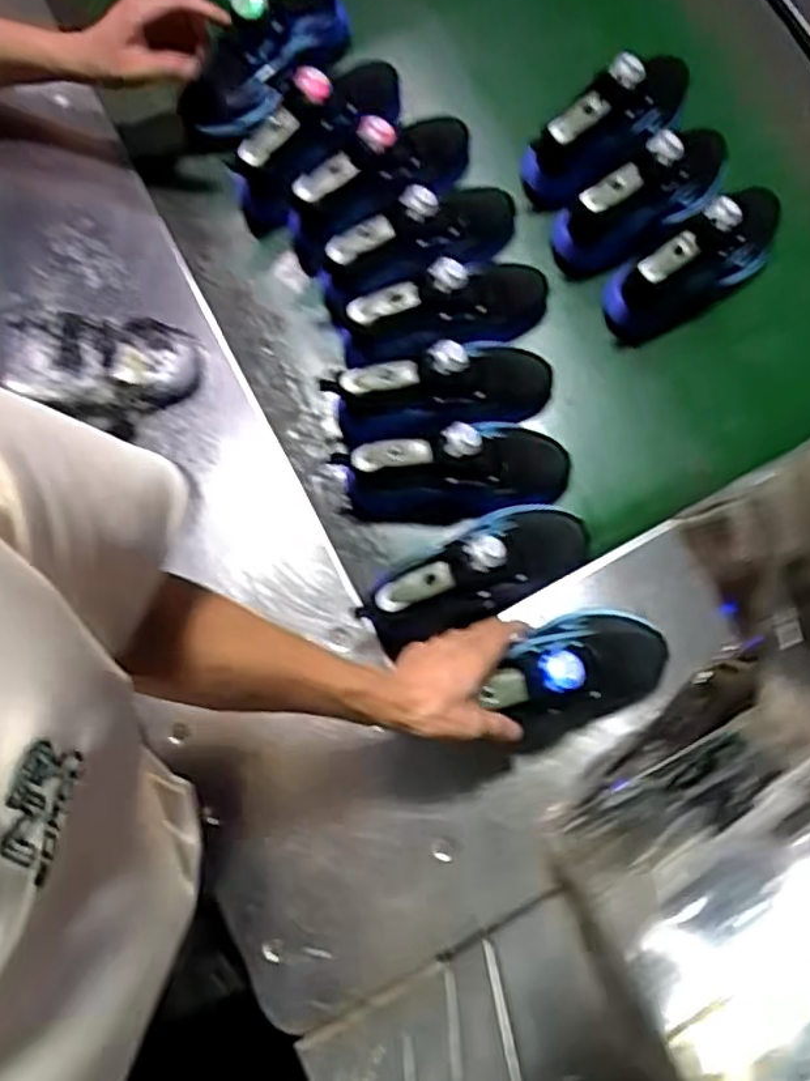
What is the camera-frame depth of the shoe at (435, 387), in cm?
79.2
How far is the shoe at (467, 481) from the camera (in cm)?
76.3
